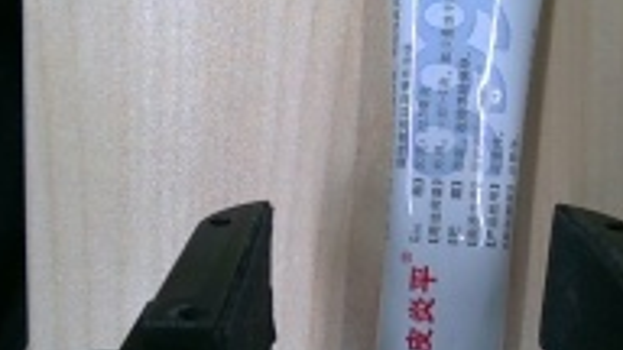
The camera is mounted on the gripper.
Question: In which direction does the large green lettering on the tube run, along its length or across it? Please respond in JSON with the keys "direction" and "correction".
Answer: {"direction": "along its length", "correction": "The large lettering on the tube is red, not green."}

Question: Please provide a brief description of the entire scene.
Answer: A pale tube printed with small dark text and larger red characters lies on a light wood-grain surface. Two black gripper fingers are visible at the lower part of the view, one on either side of the tube. A dark strip runs along the left edge of the image.

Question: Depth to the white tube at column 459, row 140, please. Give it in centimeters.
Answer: 11.2 centimeters

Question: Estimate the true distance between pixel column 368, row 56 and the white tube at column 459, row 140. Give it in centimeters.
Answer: 2.9 centimeters

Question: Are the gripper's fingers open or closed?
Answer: The gripper's fingers are open.

